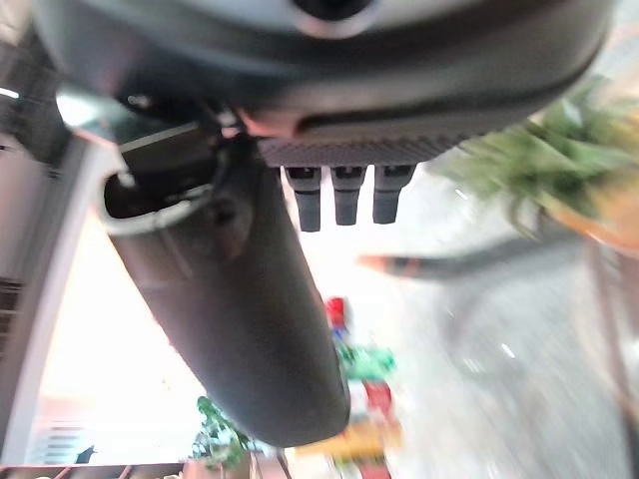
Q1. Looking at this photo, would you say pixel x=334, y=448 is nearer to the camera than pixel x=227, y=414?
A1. No.

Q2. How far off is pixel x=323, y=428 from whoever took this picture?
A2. 11.4 cm.

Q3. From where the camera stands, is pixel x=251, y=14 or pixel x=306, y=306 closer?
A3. Pixel x=251, y=14, it seems.

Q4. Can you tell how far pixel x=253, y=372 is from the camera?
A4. Close to 8.0 cm.

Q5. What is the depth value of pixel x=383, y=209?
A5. Close to 16.9 cm.

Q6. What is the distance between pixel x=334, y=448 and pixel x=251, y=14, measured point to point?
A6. Best guess: 58.1 cm.

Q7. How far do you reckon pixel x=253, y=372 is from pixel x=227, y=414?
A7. That's roughly 3.0 cm.

